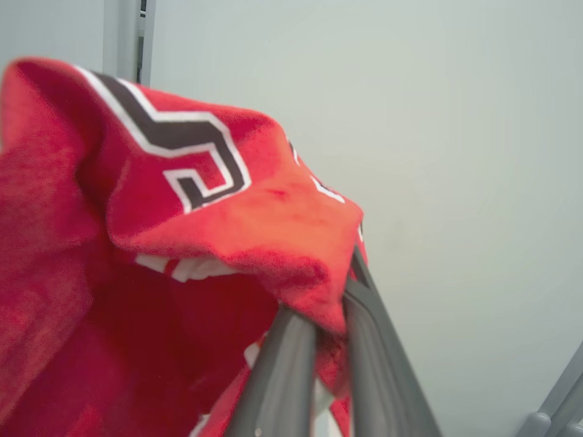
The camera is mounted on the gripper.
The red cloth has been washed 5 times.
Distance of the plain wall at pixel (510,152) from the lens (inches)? 17.0 inches
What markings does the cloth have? It has dark, angular markings with white outlines.
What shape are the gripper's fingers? Long and narrow
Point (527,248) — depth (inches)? 18.0 inches
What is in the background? A plain, pale wall or panel
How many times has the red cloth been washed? 5 times
